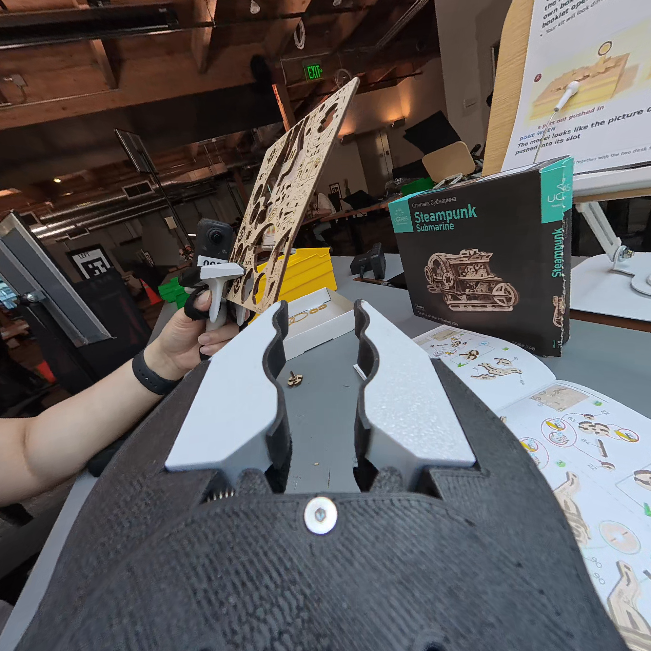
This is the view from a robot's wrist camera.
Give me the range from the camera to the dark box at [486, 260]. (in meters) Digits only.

0.27

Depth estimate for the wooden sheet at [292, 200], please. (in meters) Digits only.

0.21

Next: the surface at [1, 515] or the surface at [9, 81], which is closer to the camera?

surface at [1, 515]

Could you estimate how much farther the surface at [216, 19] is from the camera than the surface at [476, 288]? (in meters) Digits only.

3.25

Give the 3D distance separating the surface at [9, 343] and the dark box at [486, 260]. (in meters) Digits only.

6.37

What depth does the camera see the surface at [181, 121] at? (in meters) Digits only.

4.22

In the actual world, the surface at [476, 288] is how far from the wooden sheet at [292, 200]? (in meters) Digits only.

0.22

